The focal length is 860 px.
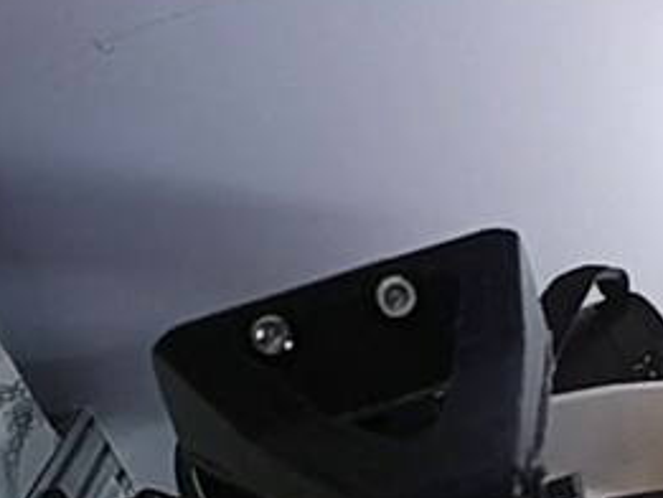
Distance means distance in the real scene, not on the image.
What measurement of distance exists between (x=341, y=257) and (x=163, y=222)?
0.491ft

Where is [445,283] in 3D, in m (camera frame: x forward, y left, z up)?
(0.140, -0.019, -0.005)

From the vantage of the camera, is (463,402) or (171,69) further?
(171,69)

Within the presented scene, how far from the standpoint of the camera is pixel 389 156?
0.683 m

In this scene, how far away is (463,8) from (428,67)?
0.178 ft

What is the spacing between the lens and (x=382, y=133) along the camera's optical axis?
26.72 inches

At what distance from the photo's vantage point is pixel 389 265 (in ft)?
0.478

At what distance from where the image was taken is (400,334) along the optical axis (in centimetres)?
14.1

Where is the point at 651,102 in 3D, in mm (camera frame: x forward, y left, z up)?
(663, -259, 124)

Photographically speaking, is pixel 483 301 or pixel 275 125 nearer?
pixel 483 301

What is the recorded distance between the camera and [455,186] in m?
0.689

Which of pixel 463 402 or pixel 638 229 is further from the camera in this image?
pixel 638 229

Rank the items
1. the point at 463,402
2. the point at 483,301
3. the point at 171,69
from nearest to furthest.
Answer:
the point at 463,402 → the point at 483,301 → the point at 171,69

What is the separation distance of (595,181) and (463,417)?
0.625m

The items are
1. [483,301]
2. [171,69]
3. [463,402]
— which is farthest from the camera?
[171,69]

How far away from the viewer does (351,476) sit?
91 mm

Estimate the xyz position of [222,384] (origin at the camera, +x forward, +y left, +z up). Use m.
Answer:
(0.123, 0.016, -0.020)

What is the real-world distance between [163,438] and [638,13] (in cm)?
55.8

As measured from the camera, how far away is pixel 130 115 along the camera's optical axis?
67.8cm

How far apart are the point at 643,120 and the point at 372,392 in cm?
59.8

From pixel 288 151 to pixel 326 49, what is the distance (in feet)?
0.285

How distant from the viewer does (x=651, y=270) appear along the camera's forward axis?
0.703 m

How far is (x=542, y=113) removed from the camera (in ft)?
2.196
